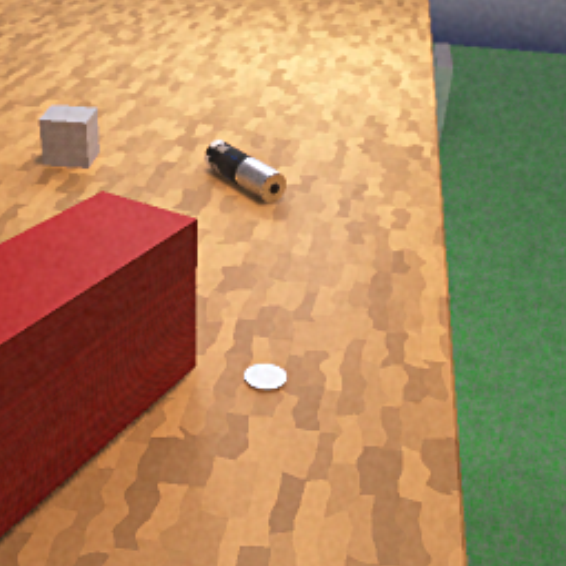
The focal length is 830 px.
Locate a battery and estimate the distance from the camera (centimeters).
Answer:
(245, 172), 56.3 centimeters

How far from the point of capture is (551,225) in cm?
271.5

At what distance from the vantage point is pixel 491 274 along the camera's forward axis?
239.8cm

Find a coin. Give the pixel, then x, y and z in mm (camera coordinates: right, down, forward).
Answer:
(265, 378), at (-8, 44, 383)

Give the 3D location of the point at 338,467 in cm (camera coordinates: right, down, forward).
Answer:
(2.3, 7.5, 33.6)

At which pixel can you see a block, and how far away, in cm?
(21, 365), 27.5 cm

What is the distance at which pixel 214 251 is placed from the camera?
49.5cm

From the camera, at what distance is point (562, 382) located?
194.7cm

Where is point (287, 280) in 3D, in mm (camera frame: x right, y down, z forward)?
(2, -1, 470)

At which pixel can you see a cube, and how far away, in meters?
[69, 136], 0.584 meters

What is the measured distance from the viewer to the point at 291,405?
1.213 ft

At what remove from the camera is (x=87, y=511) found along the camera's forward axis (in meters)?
0.304

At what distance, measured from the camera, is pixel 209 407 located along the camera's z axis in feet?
1.195

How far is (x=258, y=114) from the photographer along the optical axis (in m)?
0.721
